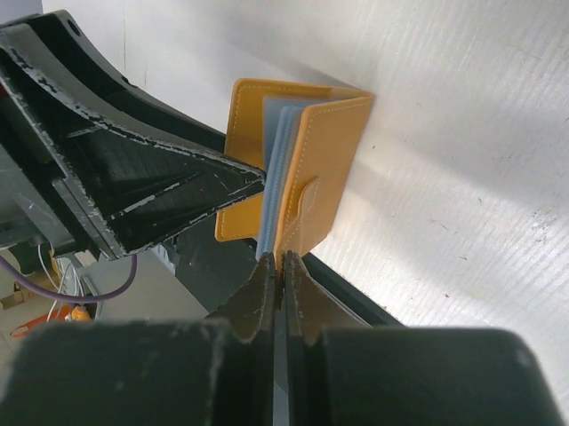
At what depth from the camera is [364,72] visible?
21.1 cm

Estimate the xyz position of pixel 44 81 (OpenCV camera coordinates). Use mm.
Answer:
(-85, -47, 122)

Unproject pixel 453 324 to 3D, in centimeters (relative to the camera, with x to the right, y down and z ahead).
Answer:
(10.9, 7.0, 22.2)

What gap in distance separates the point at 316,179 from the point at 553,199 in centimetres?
11.8

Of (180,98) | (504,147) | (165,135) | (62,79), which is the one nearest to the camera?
(62,79)

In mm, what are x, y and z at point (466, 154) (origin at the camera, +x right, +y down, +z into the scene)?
(99, -33, 190)

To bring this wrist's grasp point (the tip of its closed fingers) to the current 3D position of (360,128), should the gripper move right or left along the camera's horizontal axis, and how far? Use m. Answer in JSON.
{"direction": "right", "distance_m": 0.048}

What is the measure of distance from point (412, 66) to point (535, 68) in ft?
0.191

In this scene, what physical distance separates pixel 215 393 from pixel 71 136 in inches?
5.57

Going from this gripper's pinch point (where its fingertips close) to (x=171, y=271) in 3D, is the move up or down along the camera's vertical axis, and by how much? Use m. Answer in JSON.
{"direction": "down", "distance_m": 0.051}

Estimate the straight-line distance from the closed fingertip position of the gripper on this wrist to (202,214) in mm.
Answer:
52

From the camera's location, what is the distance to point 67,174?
0.467 ft

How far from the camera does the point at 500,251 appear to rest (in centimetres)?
19.3

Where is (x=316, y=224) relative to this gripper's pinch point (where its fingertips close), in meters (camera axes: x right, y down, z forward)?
(0.022, -0.012, 0.074)

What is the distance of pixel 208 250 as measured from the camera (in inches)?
14.38

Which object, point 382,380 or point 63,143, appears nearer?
point 382,380

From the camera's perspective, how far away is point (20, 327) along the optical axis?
218.2 cm

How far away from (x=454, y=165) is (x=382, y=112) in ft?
0.172

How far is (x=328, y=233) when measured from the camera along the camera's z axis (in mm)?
262

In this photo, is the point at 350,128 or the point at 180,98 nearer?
the point at 350,128

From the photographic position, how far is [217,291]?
0.376 m

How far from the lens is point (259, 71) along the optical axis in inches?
10.16

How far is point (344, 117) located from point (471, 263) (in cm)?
11.4

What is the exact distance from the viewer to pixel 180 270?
1.359 ft

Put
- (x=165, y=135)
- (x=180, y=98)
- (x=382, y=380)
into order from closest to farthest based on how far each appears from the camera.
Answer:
(x=382, y=380) → (x=165, y=135) → (x=180, y=98)

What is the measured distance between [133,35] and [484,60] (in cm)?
31.7

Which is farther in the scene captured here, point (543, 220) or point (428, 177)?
point (428, 177)
